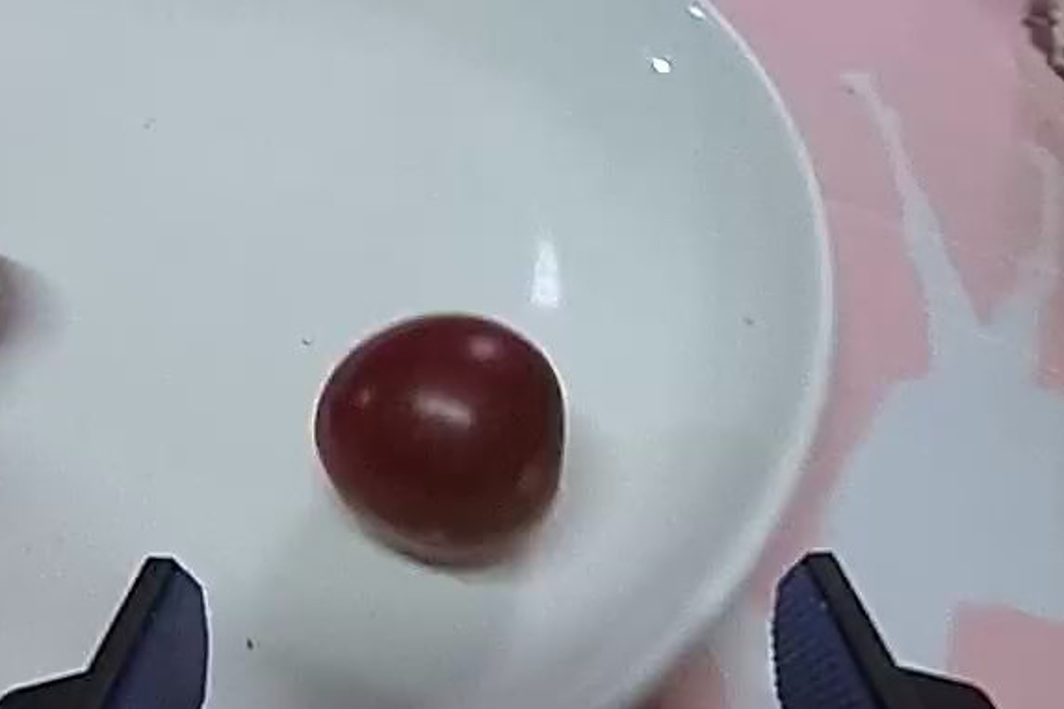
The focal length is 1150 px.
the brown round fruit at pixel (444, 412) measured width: 0.04 meters
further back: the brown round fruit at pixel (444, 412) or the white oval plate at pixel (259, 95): the white oval plate
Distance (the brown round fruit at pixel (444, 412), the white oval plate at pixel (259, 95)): 0.12 meters
